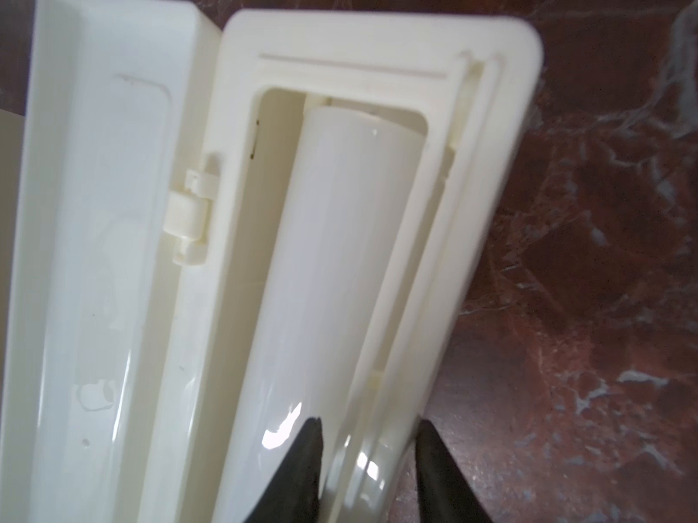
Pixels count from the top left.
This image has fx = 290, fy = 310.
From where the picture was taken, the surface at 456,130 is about 3 inches away.
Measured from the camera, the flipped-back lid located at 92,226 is 5 inches away.
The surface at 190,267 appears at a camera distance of 4 inches.
